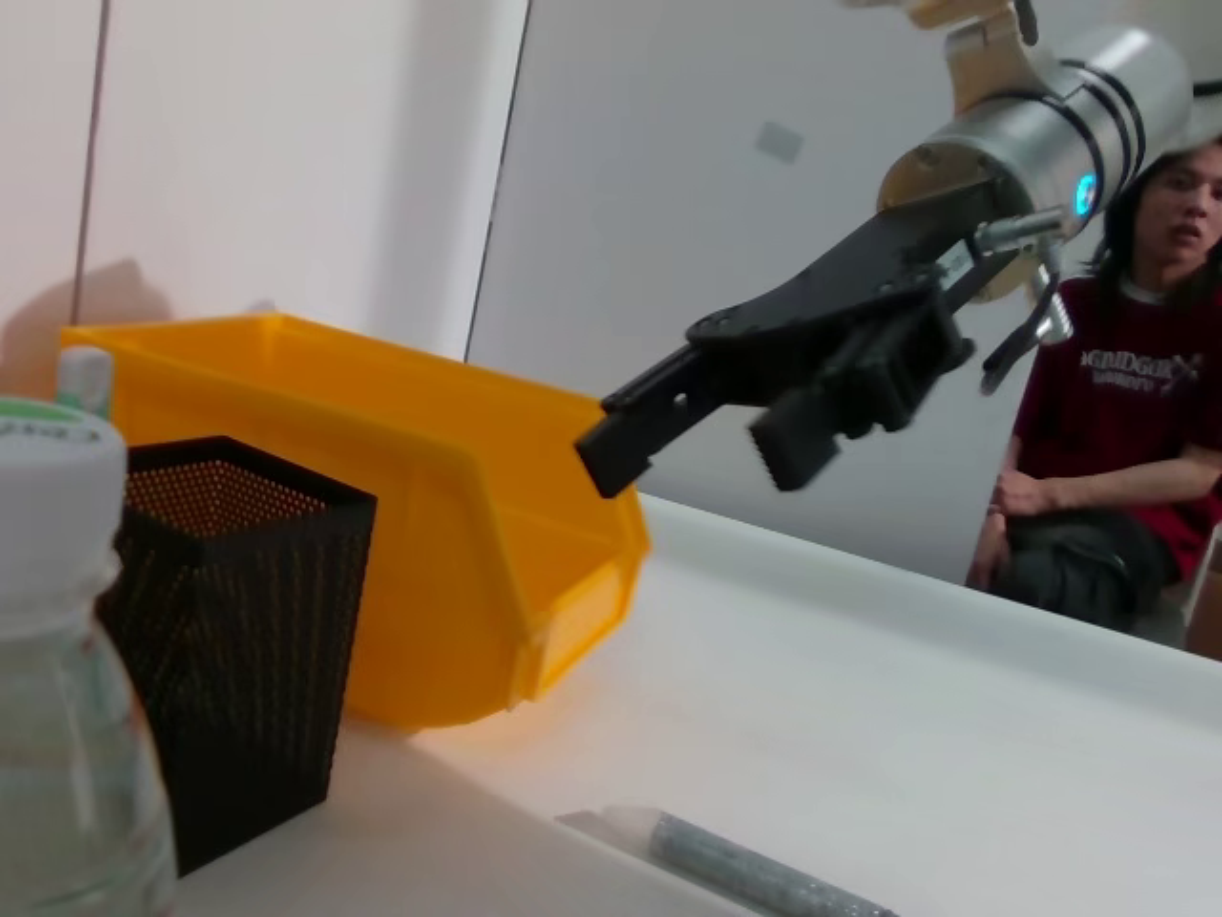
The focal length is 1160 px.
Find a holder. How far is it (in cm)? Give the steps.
Location: (230, 650)
Edges: (182, 874), (257, 449)
Apparent size = √((257 - 182)² + (874 - 449)²) = 432 px
Actual size ≈ 13.4 cm
Depth = focal length · actual size / apparent size = 1160 · 13.4 / 432 = 36.0 cm
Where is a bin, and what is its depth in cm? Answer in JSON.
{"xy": [421, 499], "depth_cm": 41.6}
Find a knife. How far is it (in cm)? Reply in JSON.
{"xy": [747, 868], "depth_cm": 39.1}
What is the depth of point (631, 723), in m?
0.495
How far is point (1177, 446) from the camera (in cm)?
196.4
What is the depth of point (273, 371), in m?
0.572
